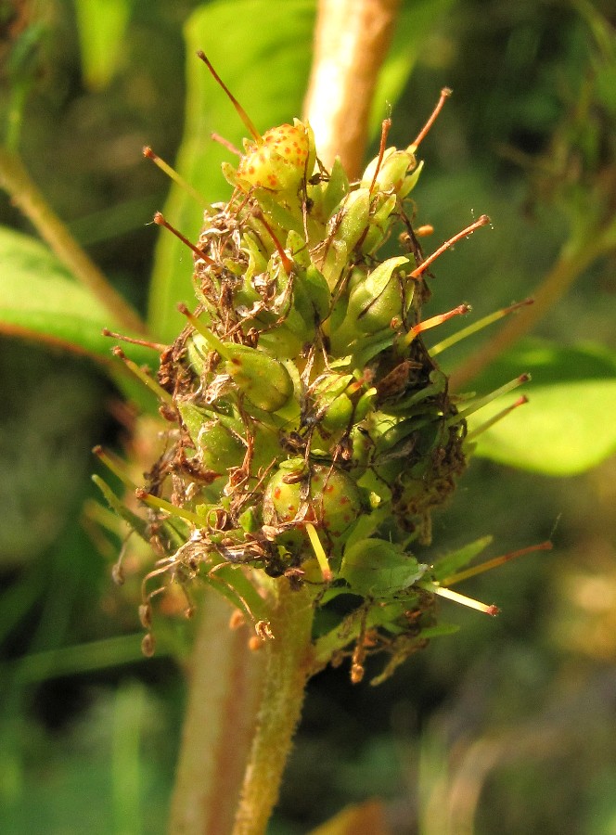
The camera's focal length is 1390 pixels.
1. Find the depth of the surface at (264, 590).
about 5.3 centimeters
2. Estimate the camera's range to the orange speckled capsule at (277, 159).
about 5.1 centimeters
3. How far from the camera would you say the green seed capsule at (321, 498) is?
about 4.8 centimeters
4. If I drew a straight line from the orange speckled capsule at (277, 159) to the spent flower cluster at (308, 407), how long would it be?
about 0.9 centimeters
